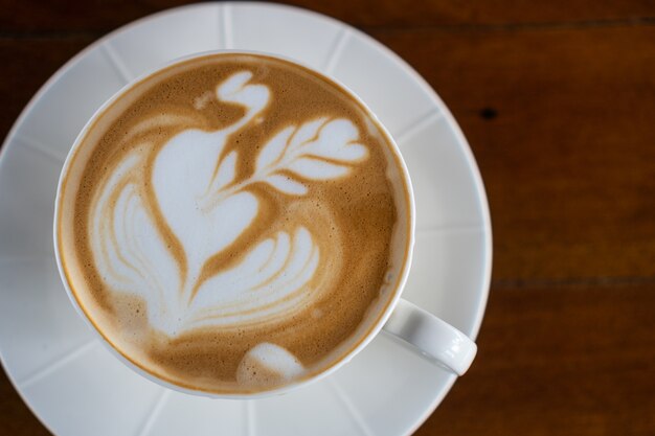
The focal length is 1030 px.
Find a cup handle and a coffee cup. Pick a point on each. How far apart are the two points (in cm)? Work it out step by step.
Cup handle: at (431, 337), depth ≈ 27.2 cm
Coffee cup: at (240, 230), depth ≈ 28.3 cm
Offset across the image ≈ 5.9 cm
Depth offset = 28.3 − 27.2 = 1.1 cm
Distance = √(offset across the image² + depth offset²) = √(5.9² + 1.1²) = 6.0 cm
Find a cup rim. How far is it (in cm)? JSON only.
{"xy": [291, 385], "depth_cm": 27.7}
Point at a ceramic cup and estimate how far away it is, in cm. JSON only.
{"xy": [387, 317], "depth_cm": 27.7}
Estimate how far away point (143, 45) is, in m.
0.305
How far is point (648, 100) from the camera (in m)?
0.337
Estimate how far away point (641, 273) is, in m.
0.336
